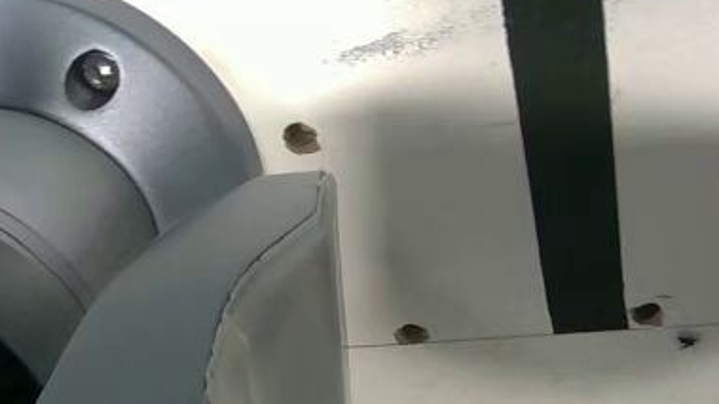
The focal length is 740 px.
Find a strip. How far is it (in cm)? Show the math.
Location: (560, 74)
Edges: (511, 65), (605, 52)
Size in the image = sqrt((605 - 511)**2 + (65 - 52)**2) = 95 px
Actual size ~ 2.0 cm
Distance = focal length * actual size / size in the image = 740 * 2.0 / 95 = 15.6 cm
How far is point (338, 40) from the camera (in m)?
0.166
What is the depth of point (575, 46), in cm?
15.7
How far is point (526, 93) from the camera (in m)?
0.166
